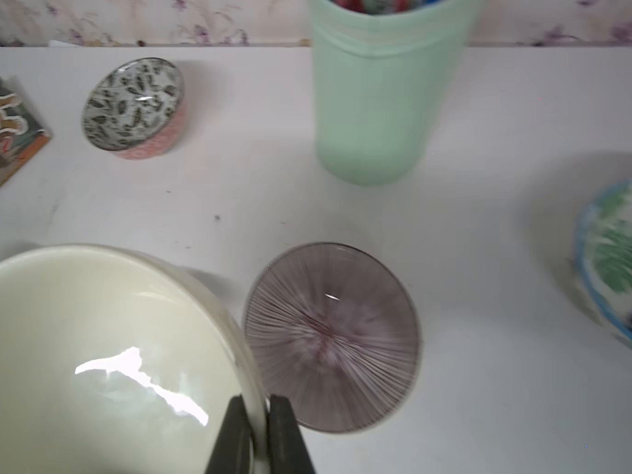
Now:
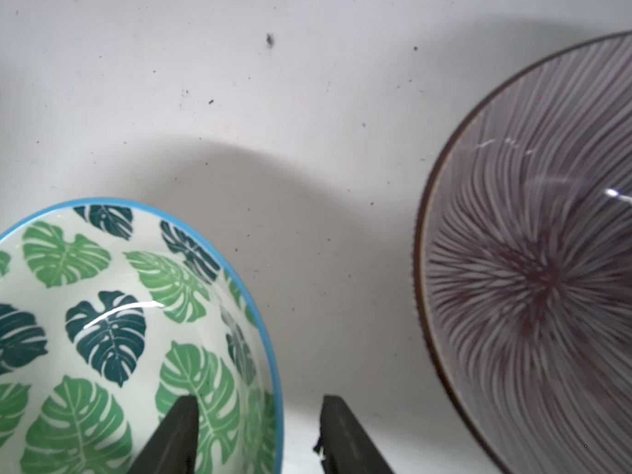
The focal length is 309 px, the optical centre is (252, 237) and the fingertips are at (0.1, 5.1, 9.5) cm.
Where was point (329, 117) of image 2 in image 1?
[243, 256]
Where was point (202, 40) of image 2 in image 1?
[184, 216]
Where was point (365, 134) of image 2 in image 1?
[259, 263]
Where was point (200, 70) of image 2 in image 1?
[182, 231]
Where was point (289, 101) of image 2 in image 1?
[225, 248]
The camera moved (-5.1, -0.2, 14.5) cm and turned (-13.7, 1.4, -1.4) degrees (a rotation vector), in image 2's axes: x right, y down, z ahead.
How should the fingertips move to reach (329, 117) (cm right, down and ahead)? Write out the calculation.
Same point in image 1: (243, 256)
Lens distortion: small
With the camera's turn undone = (243, 256) rotated by (13.7, -1.4, 1.4) degrees = (236, 181)
Shift in x = 236 - 329 = -93 px
Pixels from centre = 236 - 252 = -16 px
Depth = (focal length * move right - pixels from centre * move ahead) / shift = (309 * (-5.1) - (-16) * 14.5) / (-93) = (-1575.9 - (-232)) / (-93) = -1343.9 / (-93) = 14.5 cm
Right of the camera ≈ 3.6 cm
Down from the camera ≈ -5.2 cm
From the fingertips = (right, down, depth) - fingertips = (3.6, -5.2, 14.5) - (0.1, 5.1, 9.5) = (3.5, -10.3, 5.0) cm
Between the fingers? no
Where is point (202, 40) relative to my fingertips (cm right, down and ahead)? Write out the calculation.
Same point in image 1: (184, 216)
Lens distortion: small, but non-square pixels can throw off triangulation
Depth ≈ 15.9 cm
Right of the camera ≈ -2.6 cm
Down from the camera ≈ -9.5 cm
From the fingertips = (right, down, depth) - fingertips = (-2.6, -9.5, 15.9) - (0.1, 5.1, 9.5) = (-2.7, -14.6, 6.4) cm
Between the fingers? no
